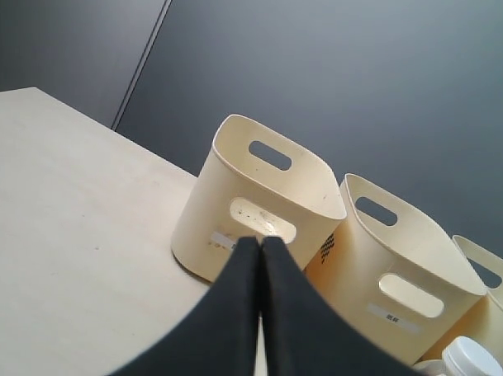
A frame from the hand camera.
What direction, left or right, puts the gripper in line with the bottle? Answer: right
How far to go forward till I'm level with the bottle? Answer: approx. 5.1 inches
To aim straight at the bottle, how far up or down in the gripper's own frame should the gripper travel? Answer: down: 6.7 inches
